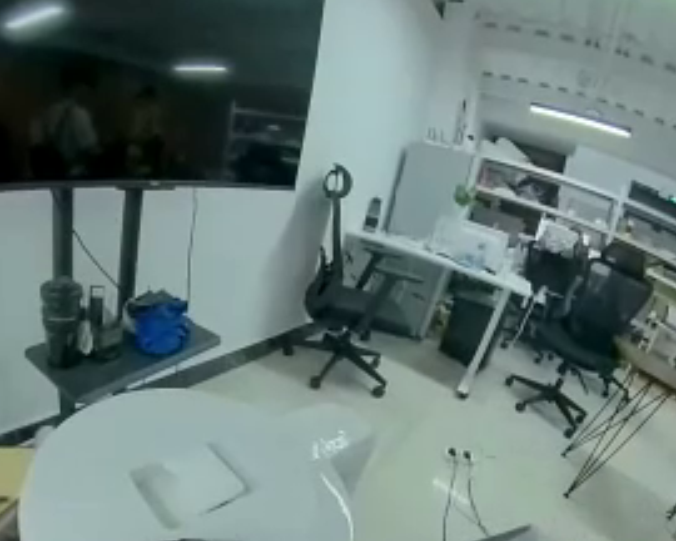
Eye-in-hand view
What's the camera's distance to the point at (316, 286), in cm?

about 233 cm

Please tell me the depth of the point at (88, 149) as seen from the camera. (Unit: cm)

about 57 cm

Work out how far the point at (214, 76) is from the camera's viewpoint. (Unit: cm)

about 82 cm

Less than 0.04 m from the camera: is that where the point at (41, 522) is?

no

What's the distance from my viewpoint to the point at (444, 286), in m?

about 3.10 m

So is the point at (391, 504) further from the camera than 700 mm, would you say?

yes

